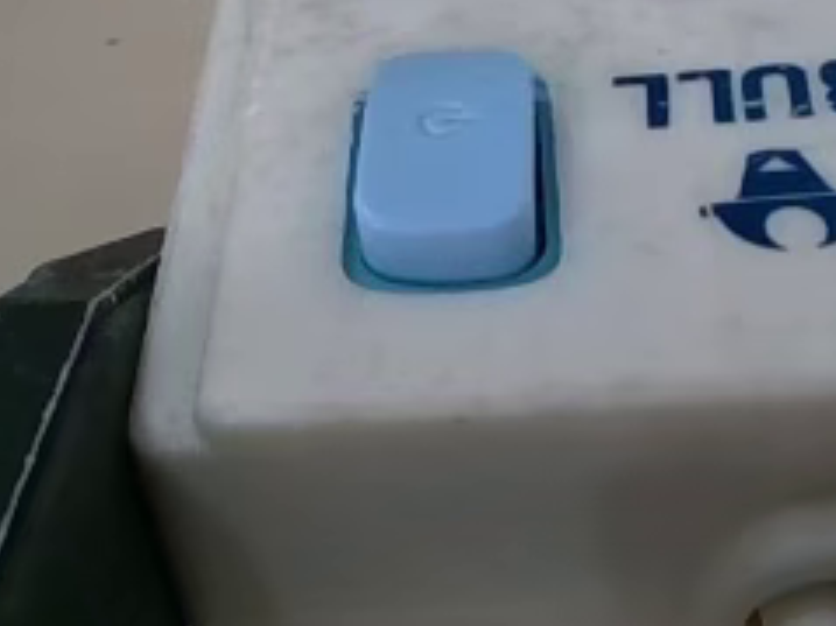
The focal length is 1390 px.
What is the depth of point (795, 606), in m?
0.077
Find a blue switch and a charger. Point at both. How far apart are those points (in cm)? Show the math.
Blue switch: at (442, 211), depth ≈ 7.6 cm
Charger: at (645, 333), depth ≈ 7.3 cm
Offset across the image ≈ 1.3 cm
Depth offset = 7.6 − 7.3 = 0.3 cm
Straight-line distance = √(offset across the image² + depth offset²) = √(1.3² + 0.3²) = 1.3 cm
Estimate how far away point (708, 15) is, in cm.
9.3
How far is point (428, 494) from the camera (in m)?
0.073
